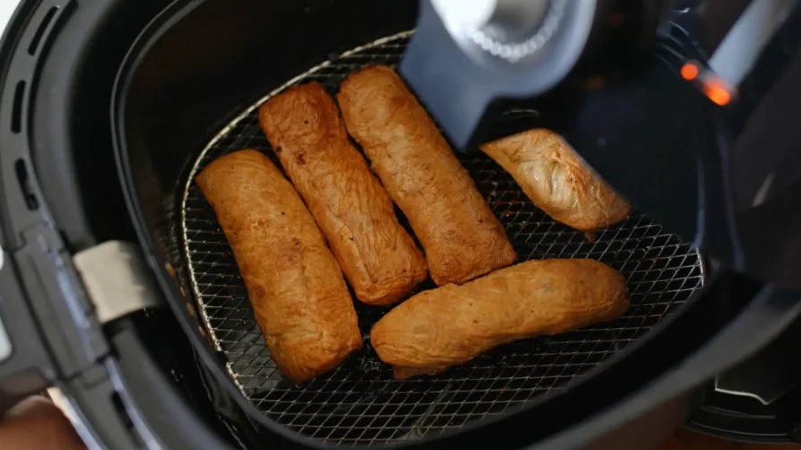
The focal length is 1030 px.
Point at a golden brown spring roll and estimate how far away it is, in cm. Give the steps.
Position in the image: (497, 312)
Opposite edges: (373, 345), (623, 279)
Span in the image = √((623 - 373)² + (345 - 279)²) = 259 px
True span ≈ 10.4 cm
Distance from the camera = focal length × true span / span in the image = 1030 × 10.4 / 259 = 41.4 cm
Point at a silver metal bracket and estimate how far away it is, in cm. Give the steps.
Position in the image: (117, 279)
Opposite edges: (88, 249), (143, 309)
Span in the image = √((143 - 88)² + (309 - 249)²) = 81 px
True span ≈ 2.8 cm
Distance from the camera = focal length × true span / span in the image = 1030 × 2.8 / 81 = 35.6 cm
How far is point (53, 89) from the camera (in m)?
0.378
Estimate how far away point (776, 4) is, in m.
0.283
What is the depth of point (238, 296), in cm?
44.7
